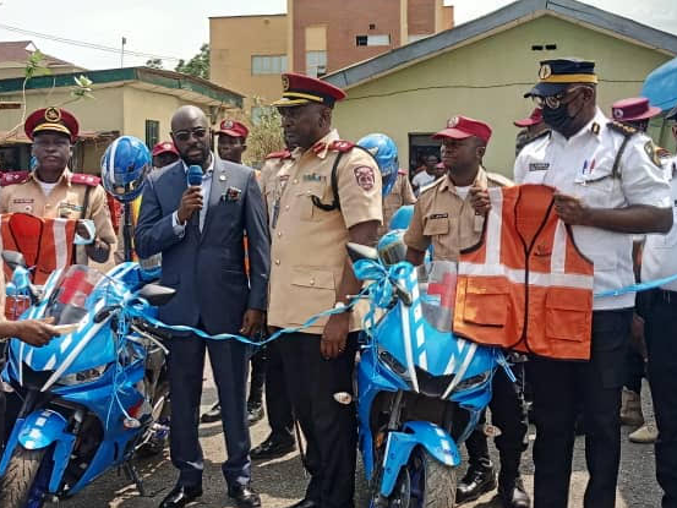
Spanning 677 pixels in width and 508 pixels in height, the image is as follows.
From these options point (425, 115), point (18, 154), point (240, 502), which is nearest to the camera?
point (240, 502)

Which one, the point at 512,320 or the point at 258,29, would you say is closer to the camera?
the point at 512,320

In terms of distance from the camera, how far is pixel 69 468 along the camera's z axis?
3890mm

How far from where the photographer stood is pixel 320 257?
3997mm

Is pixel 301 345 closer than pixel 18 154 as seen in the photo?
Yes

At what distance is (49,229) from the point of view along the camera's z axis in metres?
4.66

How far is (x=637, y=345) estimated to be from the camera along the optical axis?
18.0 feet

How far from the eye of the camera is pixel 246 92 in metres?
43.0

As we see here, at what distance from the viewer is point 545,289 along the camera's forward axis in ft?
11.7

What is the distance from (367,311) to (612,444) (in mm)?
1156

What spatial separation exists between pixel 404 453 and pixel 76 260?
2242 mm

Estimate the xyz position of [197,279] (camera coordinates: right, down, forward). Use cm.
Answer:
(-69, 13, 428)

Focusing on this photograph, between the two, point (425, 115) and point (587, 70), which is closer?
point (587, 70)

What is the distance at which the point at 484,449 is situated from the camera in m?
4.59

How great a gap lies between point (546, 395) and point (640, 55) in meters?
11.4

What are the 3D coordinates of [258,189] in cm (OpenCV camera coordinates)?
(-40, -33, 442)

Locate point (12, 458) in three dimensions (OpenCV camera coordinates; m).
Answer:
(-1.32, 0.83, 3.50)

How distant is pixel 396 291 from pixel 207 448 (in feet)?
7.95

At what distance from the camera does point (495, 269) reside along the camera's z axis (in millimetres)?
3625

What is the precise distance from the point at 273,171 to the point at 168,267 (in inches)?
34.0

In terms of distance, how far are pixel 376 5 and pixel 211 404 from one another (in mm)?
36295

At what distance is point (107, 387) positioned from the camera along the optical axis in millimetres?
3886

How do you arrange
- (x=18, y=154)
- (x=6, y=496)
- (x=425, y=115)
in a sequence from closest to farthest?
(x=6, y=496)
(x=425, y=115)
(x=18, y=154)
